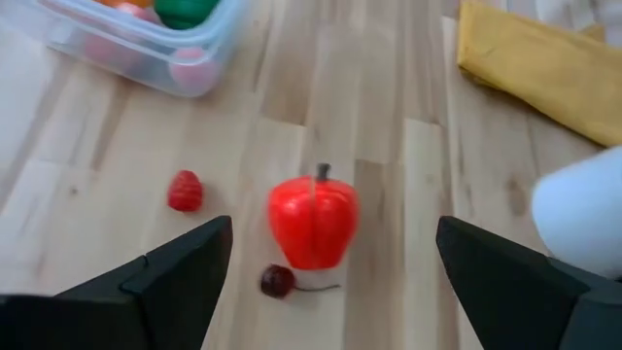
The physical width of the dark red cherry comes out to 21 millimetres.
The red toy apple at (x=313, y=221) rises 48 millimetres from the work surface.
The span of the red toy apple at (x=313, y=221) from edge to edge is 55 millimetres.
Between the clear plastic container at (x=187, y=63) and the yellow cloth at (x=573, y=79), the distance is 374 millimetres.
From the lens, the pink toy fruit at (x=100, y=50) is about 205 millimetres away.
